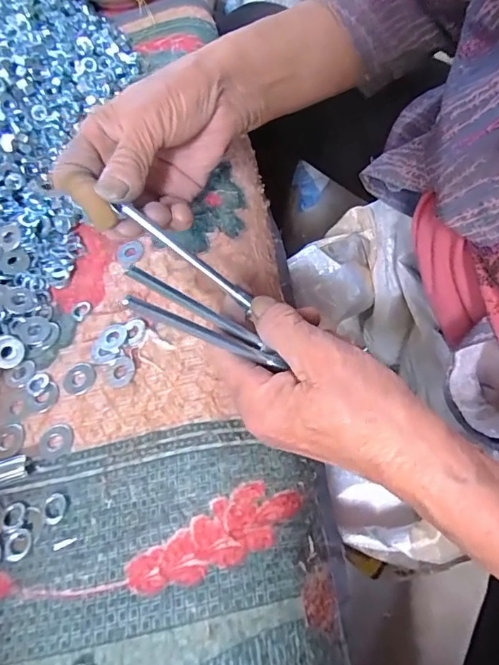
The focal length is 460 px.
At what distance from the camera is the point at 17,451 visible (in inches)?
11.00

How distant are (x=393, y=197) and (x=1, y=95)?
35.5cm

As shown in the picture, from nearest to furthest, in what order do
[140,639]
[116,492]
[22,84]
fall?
[140,639] → [116,492] → [22,84]

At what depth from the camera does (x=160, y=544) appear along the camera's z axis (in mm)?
247

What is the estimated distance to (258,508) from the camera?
0.26 metres

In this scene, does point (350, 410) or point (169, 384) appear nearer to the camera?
point (350, 410)

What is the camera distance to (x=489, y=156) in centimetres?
22.2

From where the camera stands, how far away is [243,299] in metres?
0.26

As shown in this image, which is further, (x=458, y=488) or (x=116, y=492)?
(x=116, y=492)

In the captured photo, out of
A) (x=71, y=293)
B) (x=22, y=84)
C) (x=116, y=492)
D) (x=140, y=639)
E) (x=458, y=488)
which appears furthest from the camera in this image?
(x=22, y=84)

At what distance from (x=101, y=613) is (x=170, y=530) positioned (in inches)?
1.67

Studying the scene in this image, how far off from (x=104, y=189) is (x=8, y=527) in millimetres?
178

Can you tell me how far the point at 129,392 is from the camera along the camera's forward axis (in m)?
0.28

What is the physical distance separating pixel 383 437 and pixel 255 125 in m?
0.21

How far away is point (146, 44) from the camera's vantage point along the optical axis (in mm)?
419

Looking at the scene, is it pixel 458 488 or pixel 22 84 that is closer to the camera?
pixel 458 488

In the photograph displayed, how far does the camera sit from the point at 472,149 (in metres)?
0.23

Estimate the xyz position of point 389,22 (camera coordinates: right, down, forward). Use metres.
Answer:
(0.099, -0.218, 0.290)

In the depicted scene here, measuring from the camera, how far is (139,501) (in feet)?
0.84

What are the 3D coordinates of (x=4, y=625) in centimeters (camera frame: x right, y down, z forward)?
(-11.0, 12.8, 24.3)

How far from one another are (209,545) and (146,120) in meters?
0.22

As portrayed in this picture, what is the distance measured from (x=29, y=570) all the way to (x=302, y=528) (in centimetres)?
13.5

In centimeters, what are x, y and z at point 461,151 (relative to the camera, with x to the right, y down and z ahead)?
(11.9, -10.2, 24.0)
